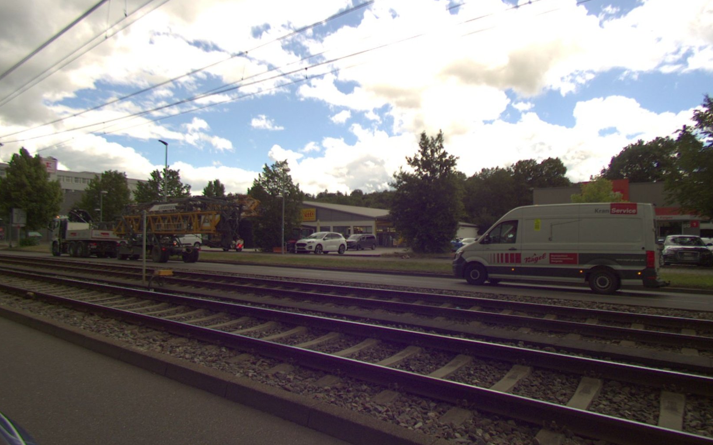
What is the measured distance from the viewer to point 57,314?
750cm

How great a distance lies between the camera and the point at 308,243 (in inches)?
1224

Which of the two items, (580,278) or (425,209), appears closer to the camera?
(580,278)

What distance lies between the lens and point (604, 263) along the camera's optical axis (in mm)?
11656

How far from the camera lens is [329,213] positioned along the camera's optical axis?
219 feet

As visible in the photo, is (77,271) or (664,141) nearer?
(77,271)

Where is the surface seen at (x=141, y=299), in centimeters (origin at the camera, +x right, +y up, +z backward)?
(-469, -163, -960)

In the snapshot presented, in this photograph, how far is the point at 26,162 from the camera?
5403 cm

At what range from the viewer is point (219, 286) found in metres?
11.4

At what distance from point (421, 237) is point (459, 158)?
5209mm

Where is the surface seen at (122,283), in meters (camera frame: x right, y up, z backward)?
(-6.48, -1.64, -12.20)

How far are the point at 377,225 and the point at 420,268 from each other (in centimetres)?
4189

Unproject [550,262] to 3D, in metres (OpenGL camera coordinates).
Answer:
(5.62, -1.13, -12.45)

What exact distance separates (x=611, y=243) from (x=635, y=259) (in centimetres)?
71

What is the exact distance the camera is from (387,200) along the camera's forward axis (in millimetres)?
27234

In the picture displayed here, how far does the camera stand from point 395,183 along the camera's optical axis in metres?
28.0

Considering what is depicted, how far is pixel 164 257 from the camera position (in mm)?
25055

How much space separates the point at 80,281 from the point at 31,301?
4.61 metres

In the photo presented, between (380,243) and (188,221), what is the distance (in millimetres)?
41781

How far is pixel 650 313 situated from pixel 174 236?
23785mm

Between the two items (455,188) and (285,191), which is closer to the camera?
(455,188)

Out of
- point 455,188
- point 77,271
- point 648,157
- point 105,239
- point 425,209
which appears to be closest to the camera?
point 77,271

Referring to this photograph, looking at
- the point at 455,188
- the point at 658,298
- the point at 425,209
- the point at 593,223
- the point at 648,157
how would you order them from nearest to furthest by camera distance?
the point at 658,298
the point at 593,223
the point at 455,188
the point at 425,209
the point at 648,157
